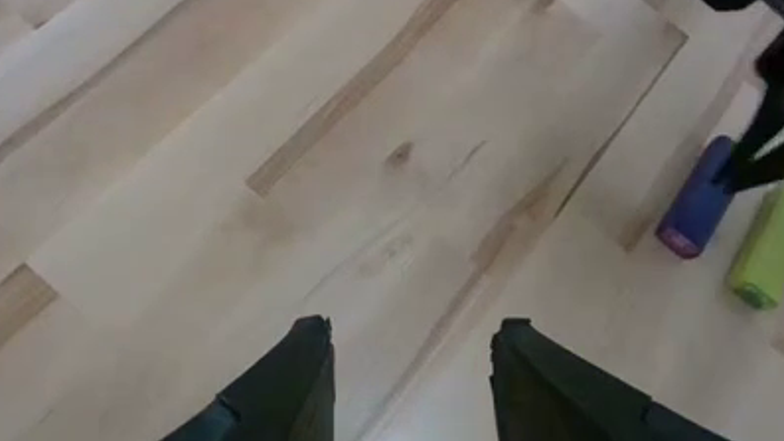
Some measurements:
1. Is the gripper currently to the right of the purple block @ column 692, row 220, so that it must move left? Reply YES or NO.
NO
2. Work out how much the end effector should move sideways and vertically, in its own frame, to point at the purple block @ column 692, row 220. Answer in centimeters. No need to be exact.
17 centimeters to the right; 5 centimeters down
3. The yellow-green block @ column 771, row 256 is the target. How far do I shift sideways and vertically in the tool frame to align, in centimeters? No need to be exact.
21 centimeters to the right; 7 centimeters down
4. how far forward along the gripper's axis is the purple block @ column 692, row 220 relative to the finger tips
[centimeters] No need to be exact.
23 centimeters
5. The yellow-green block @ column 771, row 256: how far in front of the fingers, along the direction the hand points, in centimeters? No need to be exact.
22 centimeters
